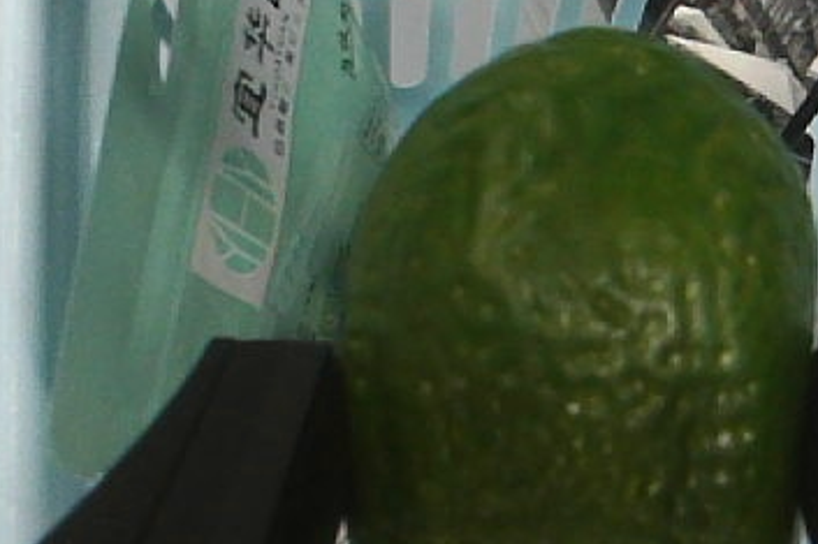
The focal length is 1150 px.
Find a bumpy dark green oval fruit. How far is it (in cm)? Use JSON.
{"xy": [578, 364], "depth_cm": 10.3}
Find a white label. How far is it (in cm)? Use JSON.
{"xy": [256, 128], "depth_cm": 19.1}
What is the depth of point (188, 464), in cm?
9.1
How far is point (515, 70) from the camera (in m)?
0.121
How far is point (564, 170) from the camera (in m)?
0.111
